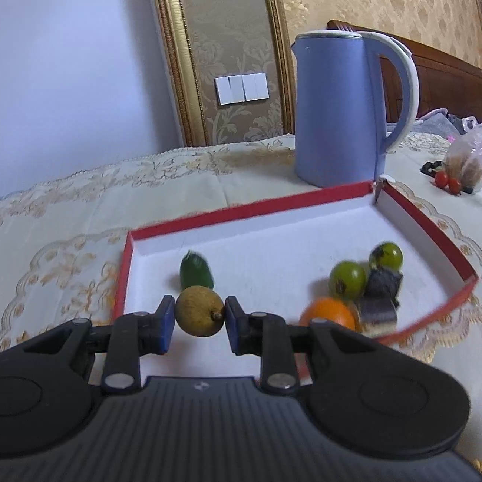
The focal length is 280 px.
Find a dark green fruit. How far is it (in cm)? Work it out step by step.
Position in the image: (197, 271)
Opposite edges: (179, 270), (210, 269)
Apparent span = √((210 − 179)² + (270 − 269)²) = 31 px
True span ≈ 2.7 cm
Distance = focal length × true span ÷ apparent span = 280 × 2.7 ÷ 31 = 24.4 cm
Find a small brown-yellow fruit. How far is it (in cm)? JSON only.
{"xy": [200, 312], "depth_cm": 13.2}
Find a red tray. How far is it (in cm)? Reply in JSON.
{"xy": [246, 213], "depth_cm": 30.0}
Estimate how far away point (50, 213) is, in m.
0.459
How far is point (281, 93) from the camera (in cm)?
80.7
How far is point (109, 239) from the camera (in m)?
0.352
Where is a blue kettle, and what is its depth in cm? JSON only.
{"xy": [346, 108], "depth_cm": 29.8}
